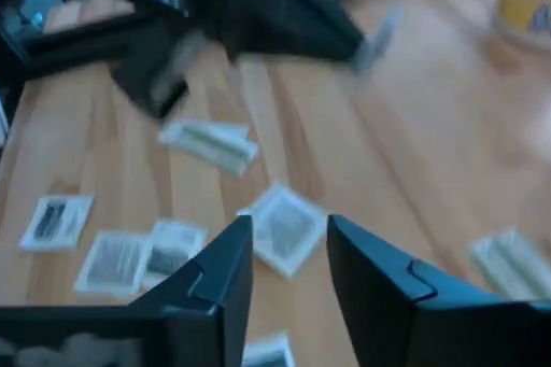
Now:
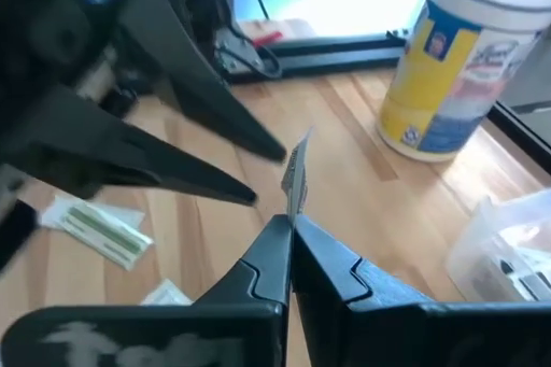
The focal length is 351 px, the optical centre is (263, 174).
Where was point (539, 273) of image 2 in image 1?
out of view
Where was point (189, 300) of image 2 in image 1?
[300, 199]
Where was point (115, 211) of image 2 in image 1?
[223, 126]
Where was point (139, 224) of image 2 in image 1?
[246, 135]
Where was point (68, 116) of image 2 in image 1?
moved
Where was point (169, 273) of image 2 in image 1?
[278, 175]
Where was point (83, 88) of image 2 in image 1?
out of view
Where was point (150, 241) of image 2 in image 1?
[257, 149]
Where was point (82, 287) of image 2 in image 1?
[201, 191]
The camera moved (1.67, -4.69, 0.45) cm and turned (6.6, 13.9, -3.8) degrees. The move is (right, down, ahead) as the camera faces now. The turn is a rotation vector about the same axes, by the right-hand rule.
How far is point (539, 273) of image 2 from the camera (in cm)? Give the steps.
In image 1: out of view, so can't triangulate
Depth: about 27.7 cm
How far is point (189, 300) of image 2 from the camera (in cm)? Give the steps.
In image 1: (300, 199)
Lens distortion: small
With the camera's turn undone = (300, 199) rotated by (-6.6, -13.9, 3.8) degrees = (211, 240)
Parallax in y = 240 - 300 = -60 px
Pixels from centre = 240 - 174 = 66 px
Depth = (focal length * move down - pixels from centre * move ahead) / parallax = (351 * (-4.69) - 66 * 0.45) / (-60) = (-1646.19 - 29.7) / (-60) = -1675.89 / (-60) = 27.9 cm
